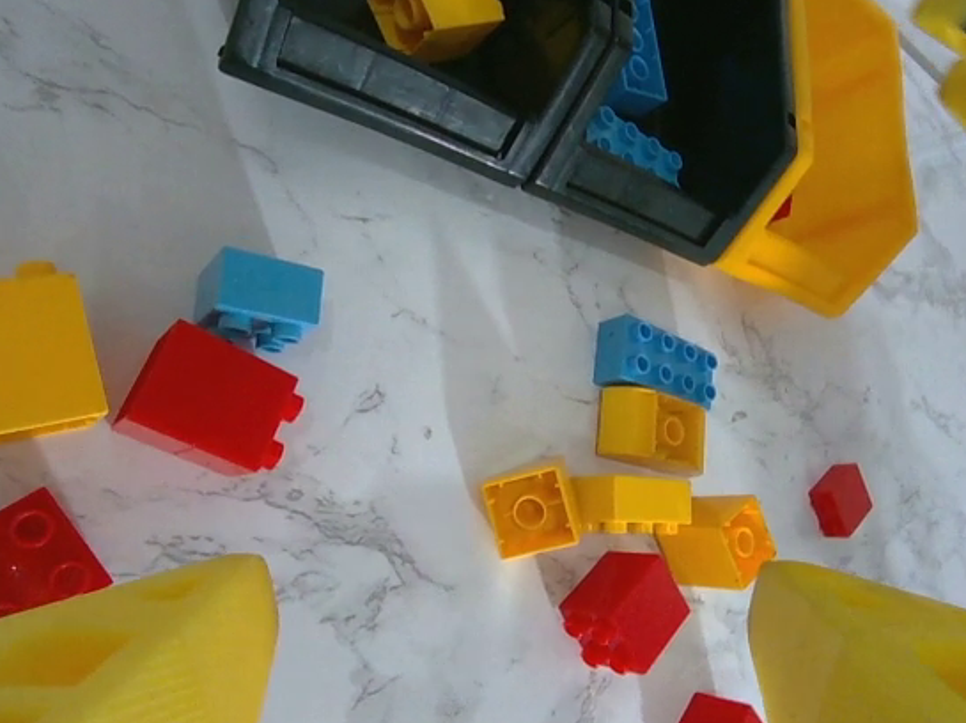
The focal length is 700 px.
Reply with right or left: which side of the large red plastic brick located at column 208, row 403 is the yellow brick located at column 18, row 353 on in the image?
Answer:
Left
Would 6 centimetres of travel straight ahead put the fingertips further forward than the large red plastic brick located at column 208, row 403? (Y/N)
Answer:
N
